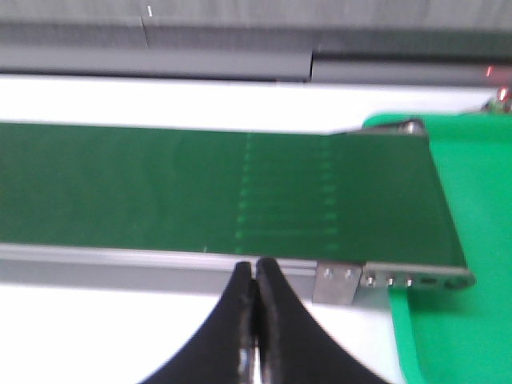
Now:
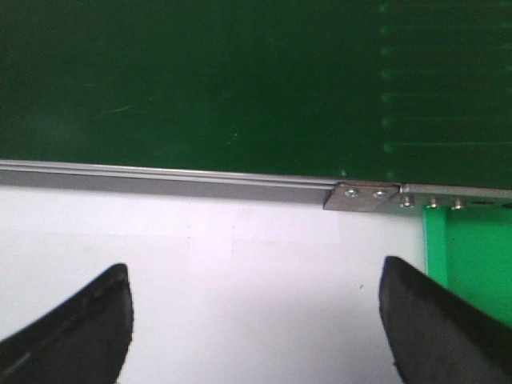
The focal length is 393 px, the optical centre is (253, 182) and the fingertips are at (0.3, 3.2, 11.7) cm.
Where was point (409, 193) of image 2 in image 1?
[370, 272]
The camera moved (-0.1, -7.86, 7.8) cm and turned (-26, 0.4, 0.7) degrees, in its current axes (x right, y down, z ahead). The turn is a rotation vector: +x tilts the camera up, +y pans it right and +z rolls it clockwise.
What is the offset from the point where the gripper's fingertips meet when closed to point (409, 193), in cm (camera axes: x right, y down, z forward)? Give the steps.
Same point in image 1: (370, 272)
Lens distortion: small
Without the rotation = (370, 272) rotated by (26, -0.4, -0.7) degrees = (367, 89)
Disparity in y = 89 - 193 = -104 px
Pixels from centre = 89 - 182 = -93 px
Depth = (focal length * move down - pixels from centre * move ahead) / disparity = (393 * (-7.86) - (-93) * 7.8) / (-104) = (-3088.98 - (-725.4)) / (-104) = -2363.58 / (-104) = 22.7 cm
Right of the camera = (x - centre x) * depth / focal length = (409 - 253) * 22.7 / 393 = 9.0 cm
Down from the camera = (y - centre y) * depth / focal length = (193 - 182) * 22.7 / 393 = 0.6 cm
Offset = (right, down, depth) - fingertips = (9.0, 0.6, 22.7) - (0.3, 3.2, 11.7) = (8.7, -2.6, 11.0) cm
Would the fingertips close on that exact spot? no
